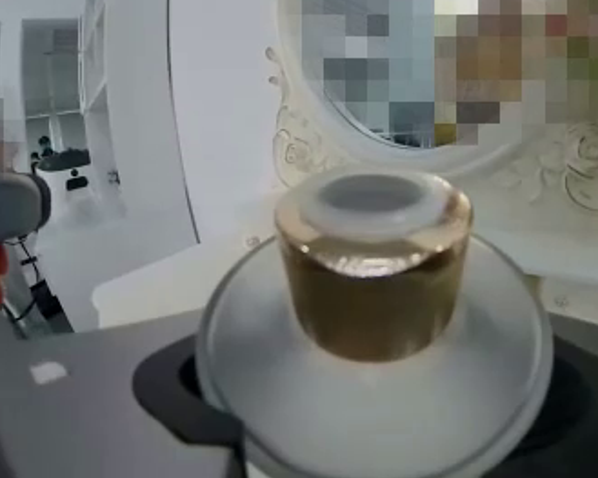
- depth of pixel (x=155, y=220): 107.8 cm
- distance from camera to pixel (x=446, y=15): 25.9 cm
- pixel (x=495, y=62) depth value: 24.0 cm
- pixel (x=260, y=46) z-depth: 51.1 cm
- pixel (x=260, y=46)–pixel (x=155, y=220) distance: 80.8 cm
